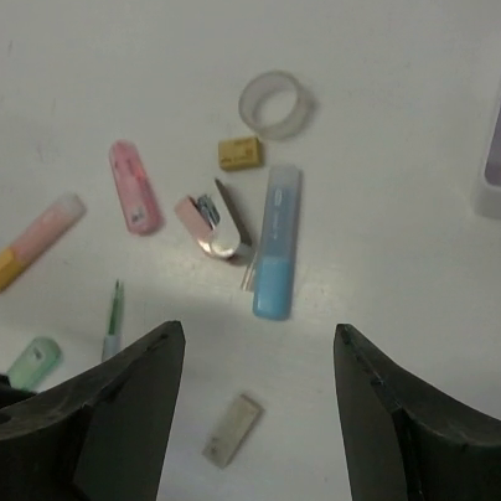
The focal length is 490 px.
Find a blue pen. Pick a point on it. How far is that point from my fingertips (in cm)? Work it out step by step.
Where the fingertips would meet: pixel (255, 335), depth ≈ 14.9 cm
Blue pen: pixel (279, 230), depth ≈ 36.4 cm
Forward = object depth - fingertip depth = 36.4 - 14.9 = 21.5 cm
Right of the fingertips ≈ 0.9 cm
Down from the fingertips ≈ -5.1 cm
Straight-line distance = √(forward² + right² + down²) = √(21.5² + 0.9² + (-5.1)²) = 22.1 cm
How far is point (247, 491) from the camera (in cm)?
36.3
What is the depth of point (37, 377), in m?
0.42
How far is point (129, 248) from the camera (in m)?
0.41
